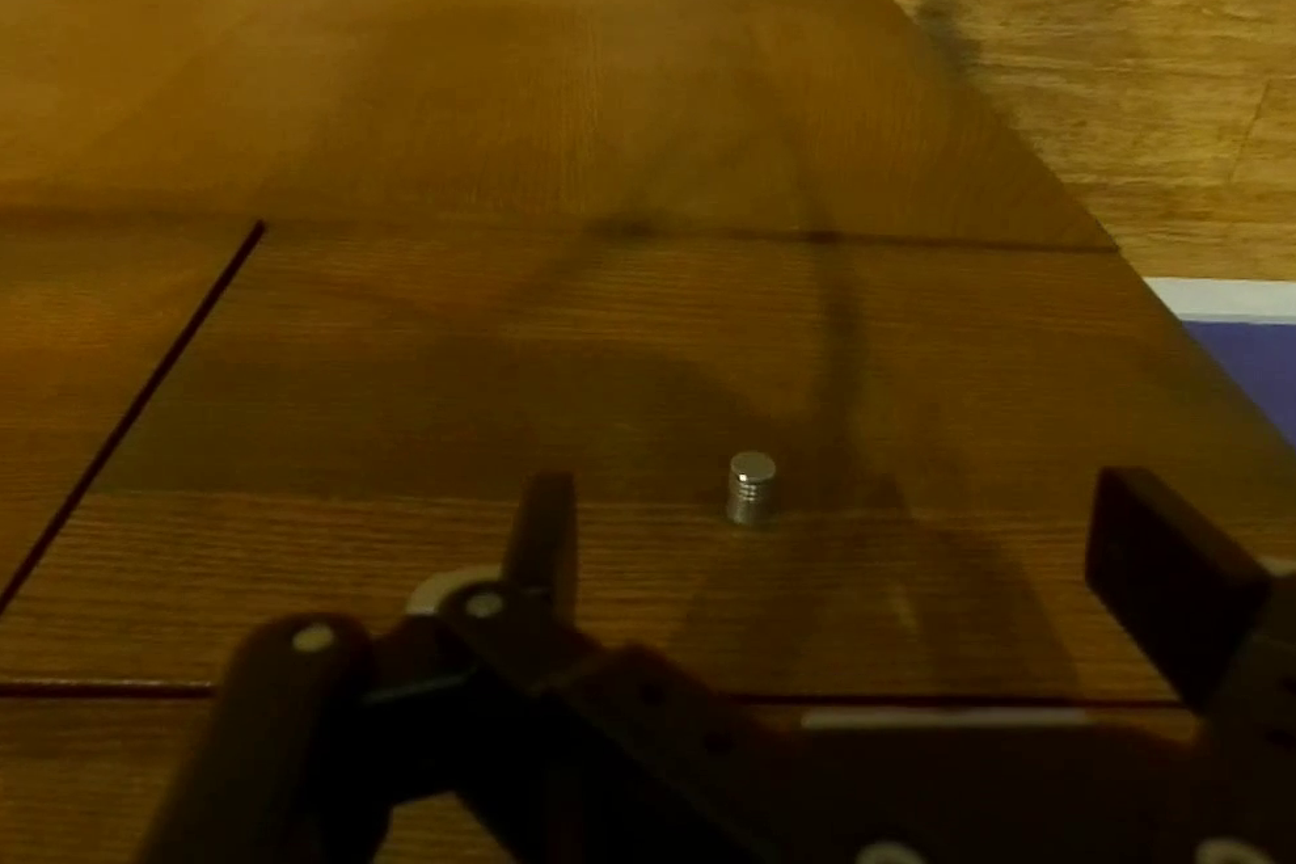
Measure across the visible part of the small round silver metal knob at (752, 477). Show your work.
Actual size ≈ 1.9 cm
Endpoints: (749, 523), (754, 451)
Size in the image = √((754 − 749)² + (523 − 451)²) = 72 px
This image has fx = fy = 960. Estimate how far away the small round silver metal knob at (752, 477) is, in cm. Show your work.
Depth = focal length × actual size / size in the image = 960 × 1.9 / 72 = 25.3 cm
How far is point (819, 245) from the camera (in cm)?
39.1
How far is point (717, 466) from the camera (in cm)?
27.6
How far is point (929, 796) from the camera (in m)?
0.086
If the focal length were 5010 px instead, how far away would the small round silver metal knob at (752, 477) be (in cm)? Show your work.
Depth = focal length × actual size / size in the image = 5010 × 1.9 / 72 = 132.2 cm
